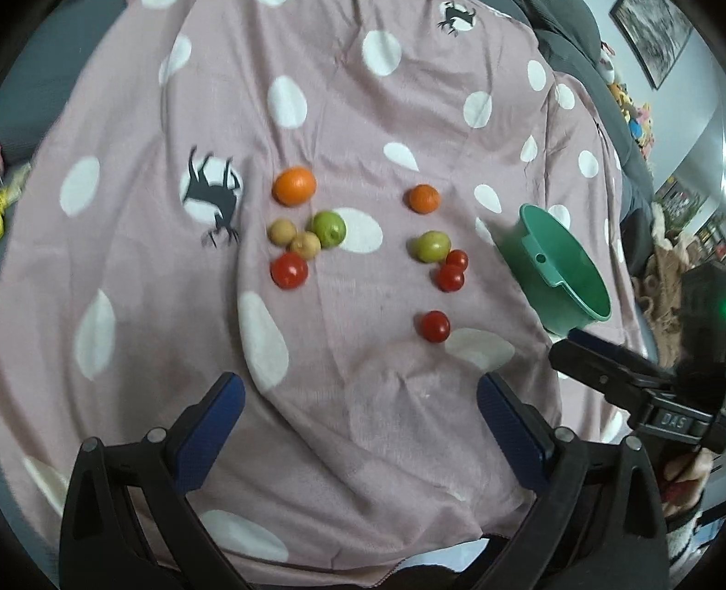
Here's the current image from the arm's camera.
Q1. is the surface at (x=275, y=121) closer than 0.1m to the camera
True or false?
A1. False

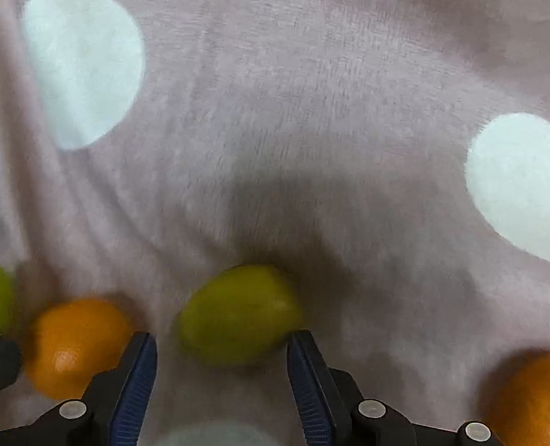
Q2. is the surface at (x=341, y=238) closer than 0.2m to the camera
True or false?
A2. True

